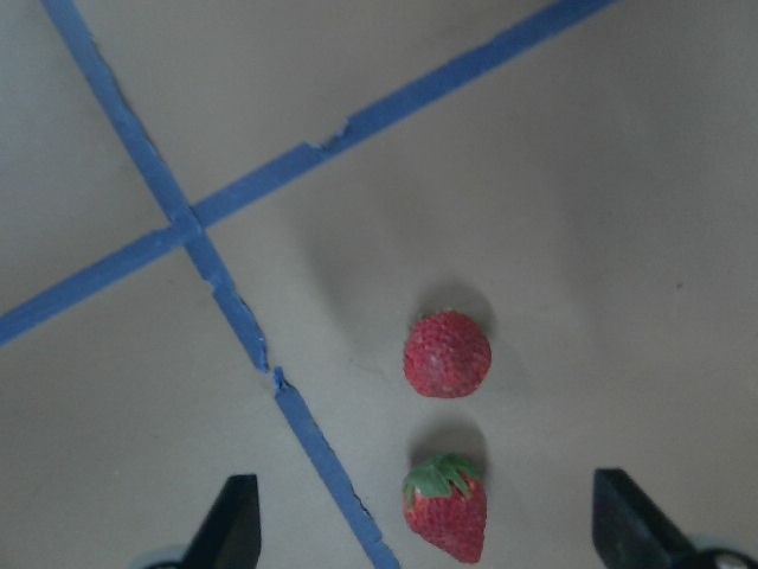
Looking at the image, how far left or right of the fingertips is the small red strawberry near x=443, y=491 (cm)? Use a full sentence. Compared with the fingertips, the small red strawberry near x=443, y=491 sits off to the side by 1.0 centimeters right.
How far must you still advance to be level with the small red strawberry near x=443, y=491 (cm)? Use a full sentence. The forward distance from the fingertips along the gripper's pointing direction to the small red strawberry near x=443, y=491 is 3.3 centimeters.
